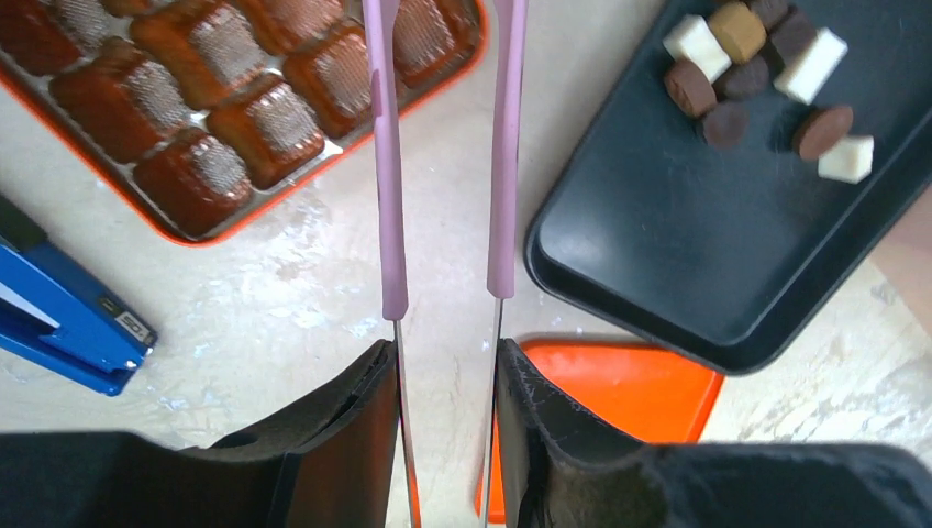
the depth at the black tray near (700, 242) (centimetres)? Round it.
34 centimetres.
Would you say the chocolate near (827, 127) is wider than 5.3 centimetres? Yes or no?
No.
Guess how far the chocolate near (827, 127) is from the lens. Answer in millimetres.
297 millimetres.
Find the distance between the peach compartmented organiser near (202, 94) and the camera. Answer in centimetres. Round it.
22 centimetres.
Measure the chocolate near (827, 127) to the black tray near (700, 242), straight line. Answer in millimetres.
103 millimetres.
